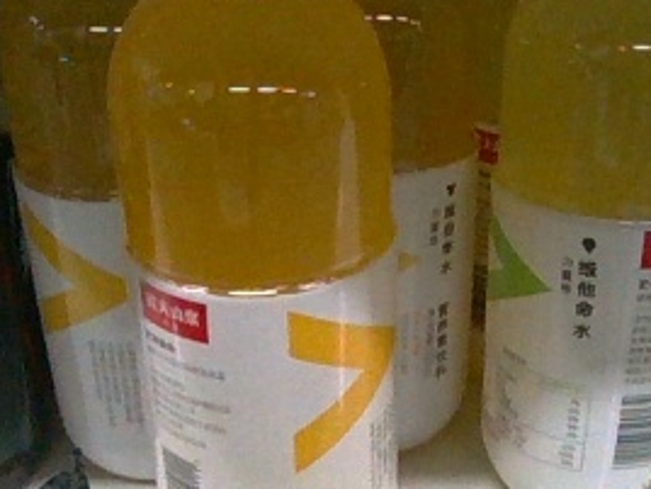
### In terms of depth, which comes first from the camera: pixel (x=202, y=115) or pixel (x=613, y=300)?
pixel (x=202, y=115)

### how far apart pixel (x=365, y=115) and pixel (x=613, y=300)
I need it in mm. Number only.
83

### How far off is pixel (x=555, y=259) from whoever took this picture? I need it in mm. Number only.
244

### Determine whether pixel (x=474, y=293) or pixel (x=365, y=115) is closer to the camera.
pixel (x=365, y=115)

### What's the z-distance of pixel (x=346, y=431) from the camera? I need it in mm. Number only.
244

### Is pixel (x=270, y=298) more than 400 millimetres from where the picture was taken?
no

